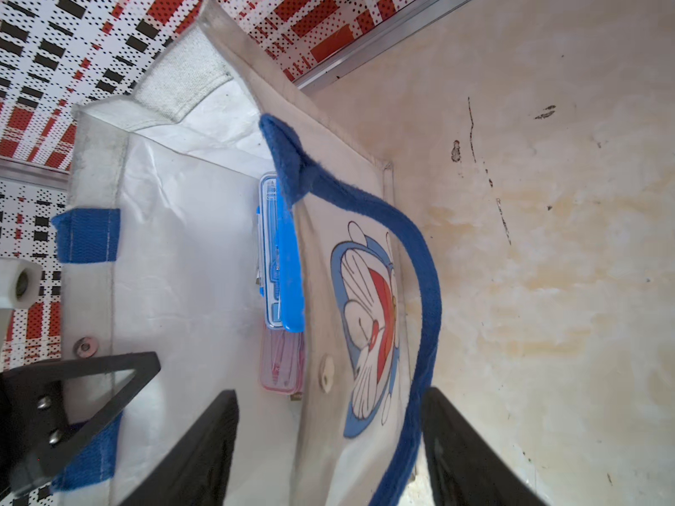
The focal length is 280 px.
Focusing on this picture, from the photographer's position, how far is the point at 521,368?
0.844ft

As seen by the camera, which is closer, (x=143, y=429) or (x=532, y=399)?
(x=143, y=429)

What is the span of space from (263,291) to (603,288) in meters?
0.289

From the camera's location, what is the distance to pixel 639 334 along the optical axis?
22.3 centimetres

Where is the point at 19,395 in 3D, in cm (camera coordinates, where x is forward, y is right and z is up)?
(15.0, -18.1, -7.5)

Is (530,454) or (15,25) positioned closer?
(530,454)

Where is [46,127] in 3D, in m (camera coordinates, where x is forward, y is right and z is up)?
(0.473, -0.522, 0.209)

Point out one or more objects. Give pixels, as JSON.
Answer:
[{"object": "pink case", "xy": [283, 364]}]

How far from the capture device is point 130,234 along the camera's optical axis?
21.4cm

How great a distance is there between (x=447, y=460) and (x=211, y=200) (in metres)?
0.256

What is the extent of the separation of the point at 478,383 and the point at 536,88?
259 millimetres

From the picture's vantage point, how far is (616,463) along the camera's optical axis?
0.223 metres

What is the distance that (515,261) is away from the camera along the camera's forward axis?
0.872 ft

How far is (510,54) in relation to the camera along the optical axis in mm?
285

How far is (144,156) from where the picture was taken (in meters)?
0.213

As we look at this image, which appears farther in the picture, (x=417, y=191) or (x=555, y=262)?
(x=417, y=191)

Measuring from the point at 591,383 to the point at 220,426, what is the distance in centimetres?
28.1

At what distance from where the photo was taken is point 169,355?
0.227m
